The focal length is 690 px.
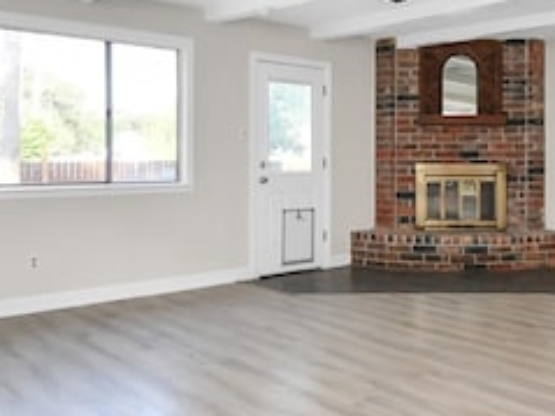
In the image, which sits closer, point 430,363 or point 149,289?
point 430,363

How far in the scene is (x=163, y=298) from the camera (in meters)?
5.84

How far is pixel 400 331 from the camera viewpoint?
4502mm

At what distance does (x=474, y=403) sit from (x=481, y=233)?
12.7ft

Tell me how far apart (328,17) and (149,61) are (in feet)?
5.45

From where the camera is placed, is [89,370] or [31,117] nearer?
[89,370]

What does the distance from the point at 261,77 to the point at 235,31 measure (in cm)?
49

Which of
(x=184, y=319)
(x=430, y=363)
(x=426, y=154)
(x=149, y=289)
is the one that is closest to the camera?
(x=430, y=363)

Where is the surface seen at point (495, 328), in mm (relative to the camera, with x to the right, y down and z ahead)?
(1453, 798, 4450)

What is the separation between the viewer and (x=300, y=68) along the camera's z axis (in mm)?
6811

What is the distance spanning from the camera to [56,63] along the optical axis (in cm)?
558

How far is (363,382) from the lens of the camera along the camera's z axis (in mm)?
3554

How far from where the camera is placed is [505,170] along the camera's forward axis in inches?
274

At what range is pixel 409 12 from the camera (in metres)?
5.61

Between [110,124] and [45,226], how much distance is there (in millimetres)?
944

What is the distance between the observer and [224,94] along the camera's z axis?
635cm

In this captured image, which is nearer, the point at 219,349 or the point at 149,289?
the point at 219,349

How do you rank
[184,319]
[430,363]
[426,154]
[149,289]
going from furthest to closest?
1. [426,154]
2. [149,289]
3. [184,319]
4. [430,363]

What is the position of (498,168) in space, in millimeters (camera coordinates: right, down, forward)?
(2330, -412, 6961)

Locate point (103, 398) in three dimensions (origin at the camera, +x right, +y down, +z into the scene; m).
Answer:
(-0.79, 0.89, 3.55)

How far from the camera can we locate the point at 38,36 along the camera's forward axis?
18.0 feet

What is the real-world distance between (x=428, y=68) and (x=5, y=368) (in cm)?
483

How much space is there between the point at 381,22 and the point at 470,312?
8.79 feet
